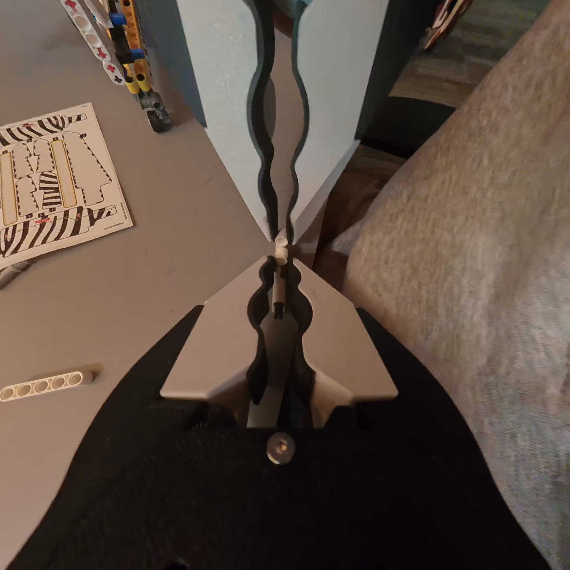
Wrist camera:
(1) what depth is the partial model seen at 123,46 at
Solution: approximately 15.6 cm
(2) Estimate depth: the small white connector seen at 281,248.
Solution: approximately 14.2 cm
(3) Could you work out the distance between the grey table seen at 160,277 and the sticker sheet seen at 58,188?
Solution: approximately 10.9 cm
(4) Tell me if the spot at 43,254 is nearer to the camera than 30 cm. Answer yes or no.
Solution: yes
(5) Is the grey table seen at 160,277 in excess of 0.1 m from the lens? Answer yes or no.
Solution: yes
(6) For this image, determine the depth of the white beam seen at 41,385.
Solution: approximately 12.4 cm
